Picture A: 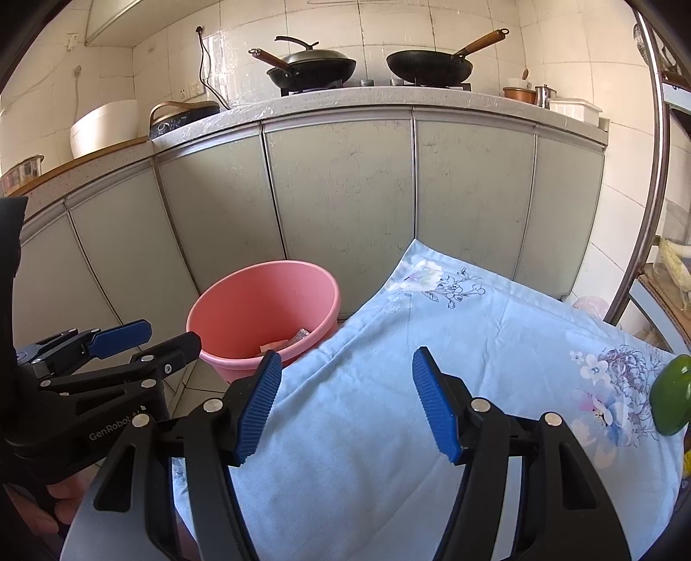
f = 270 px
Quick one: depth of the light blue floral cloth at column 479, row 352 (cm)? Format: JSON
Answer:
{"answer_cm": 25.4}
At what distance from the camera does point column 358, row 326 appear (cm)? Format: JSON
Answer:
{"answer_cm": 29.8}
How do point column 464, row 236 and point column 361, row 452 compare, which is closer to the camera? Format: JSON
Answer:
{"answer": "point column 361, row 452"}
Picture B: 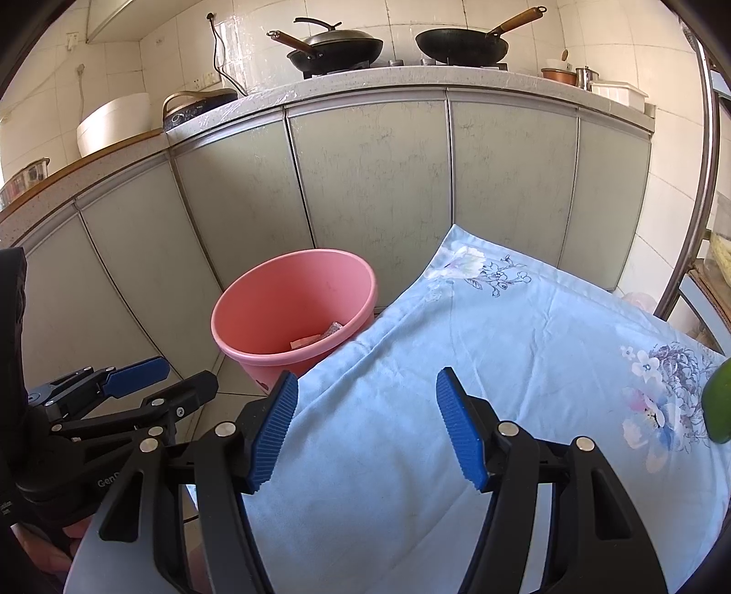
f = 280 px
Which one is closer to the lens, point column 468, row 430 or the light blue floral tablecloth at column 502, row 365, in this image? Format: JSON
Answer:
{"answer": "point column 468, row 430"}
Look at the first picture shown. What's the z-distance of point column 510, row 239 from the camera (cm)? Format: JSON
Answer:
{"answer_cm": 74.6}
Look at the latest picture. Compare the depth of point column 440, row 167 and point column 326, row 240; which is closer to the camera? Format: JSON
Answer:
{"answer": "point column 440, row 167"}
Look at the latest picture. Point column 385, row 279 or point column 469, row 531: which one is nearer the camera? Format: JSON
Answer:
{"answer": "point column 469, row 531"}
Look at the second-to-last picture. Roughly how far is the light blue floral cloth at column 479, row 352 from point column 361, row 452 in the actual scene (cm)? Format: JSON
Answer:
{"answer_cm": 16.1}
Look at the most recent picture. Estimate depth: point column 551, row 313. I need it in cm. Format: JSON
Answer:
{"answer_cm": 26.9}
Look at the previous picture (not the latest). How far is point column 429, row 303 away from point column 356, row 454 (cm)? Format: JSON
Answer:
{"answer_cm": 19.9}
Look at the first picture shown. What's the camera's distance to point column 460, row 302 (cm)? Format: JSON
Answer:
{"answer_cm": 31.1}
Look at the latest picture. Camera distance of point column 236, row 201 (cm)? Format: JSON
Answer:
{"answer_cm": 70.3}
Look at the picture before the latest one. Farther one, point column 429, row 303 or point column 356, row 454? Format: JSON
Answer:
{"answer": "point column 429, row 303"}
